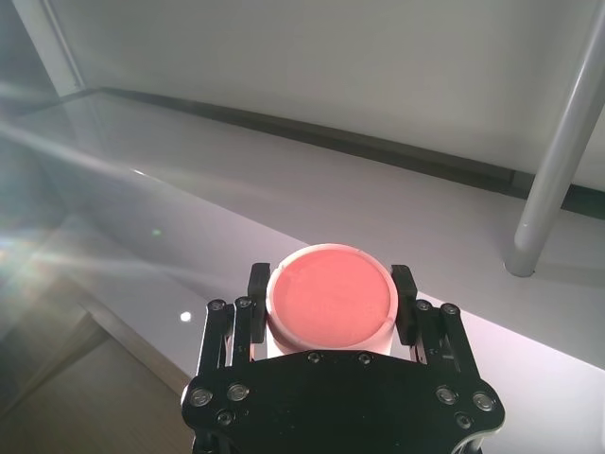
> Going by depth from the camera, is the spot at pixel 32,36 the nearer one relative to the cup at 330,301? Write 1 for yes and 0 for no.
0
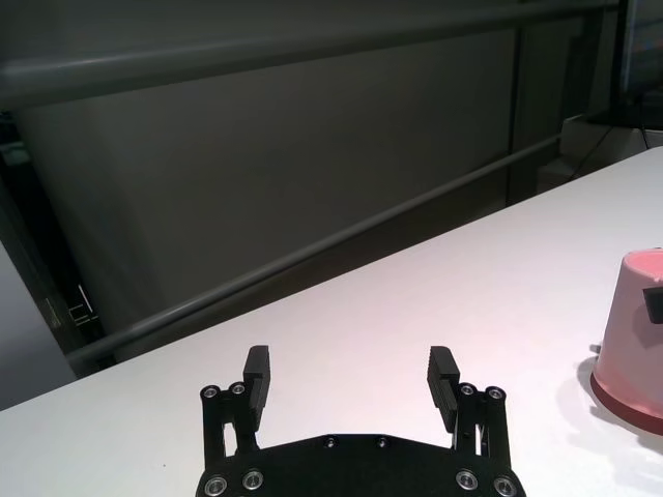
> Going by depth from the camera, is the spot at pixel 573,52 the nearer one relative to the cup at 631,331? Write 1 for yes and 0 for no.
0
